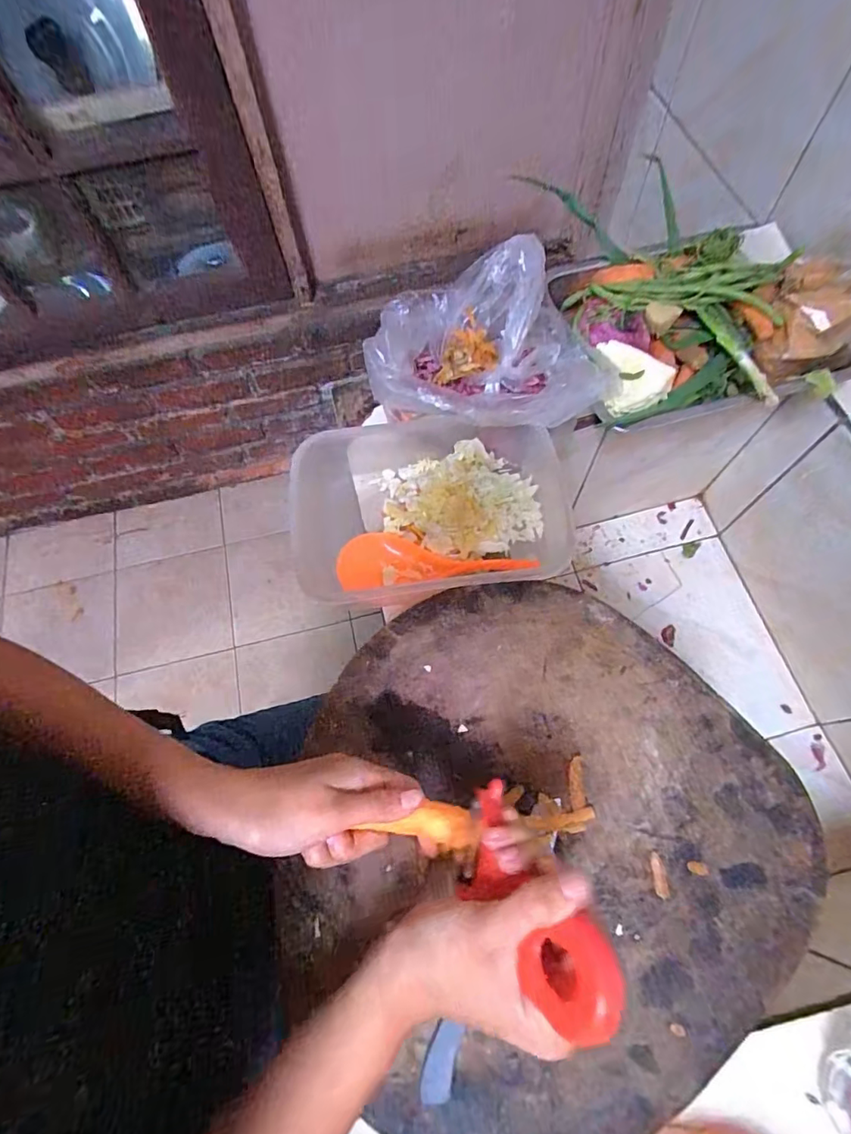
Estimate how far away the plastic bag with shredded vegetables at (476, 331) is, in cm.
51.8
